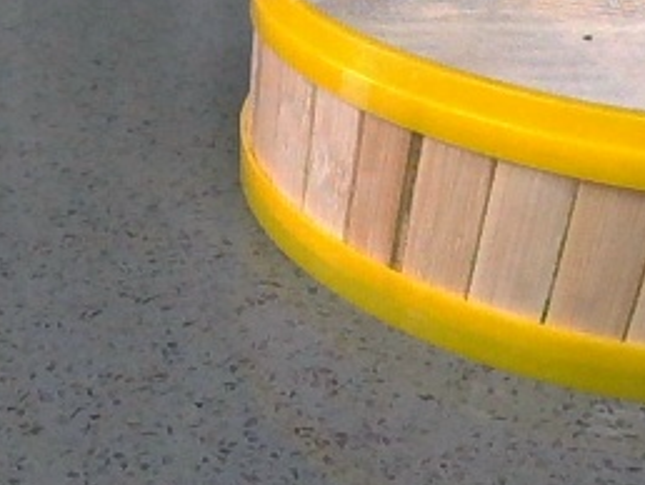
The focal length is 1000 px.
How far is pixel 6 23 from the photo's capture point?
43.2cm

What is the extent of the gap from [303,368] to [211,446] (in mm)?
36

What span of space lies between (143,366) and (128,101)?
164 mm

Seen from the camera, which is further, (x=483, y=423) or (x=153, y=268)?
(x=153, y=268)

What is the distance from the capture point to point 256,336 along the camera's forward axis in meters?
0.243

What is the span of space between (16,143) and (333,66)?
0.446 ft

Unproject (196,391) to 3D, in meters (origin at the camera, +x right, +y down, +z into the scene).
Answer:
(-0.029, 0.033, 0.222)

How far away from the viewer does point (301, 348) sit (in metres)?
0.241

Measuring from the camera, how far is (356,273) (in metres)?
0.253

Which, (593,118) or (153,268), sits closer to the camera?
(593,118)

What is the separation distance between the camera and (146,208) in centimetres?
29.4

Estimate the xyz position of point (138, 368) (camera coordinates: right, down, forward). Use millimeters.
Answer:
(-43, 29, 227)

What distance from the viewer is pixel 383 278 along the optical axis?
24.8 cm

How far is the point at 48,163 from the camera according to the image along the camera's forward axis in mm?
315

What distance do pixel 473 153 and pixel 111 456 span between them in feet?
0.331

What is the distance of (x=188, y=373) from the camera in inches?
8.93

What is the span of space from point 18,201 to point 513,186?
14.9cm

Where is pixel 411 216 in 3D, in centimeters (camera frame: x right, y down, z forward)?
(2.0, -0.6, 23.9)

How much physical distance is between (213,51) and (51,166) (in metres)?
0.128

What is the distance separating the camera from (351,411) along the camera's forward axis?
0.222 metres
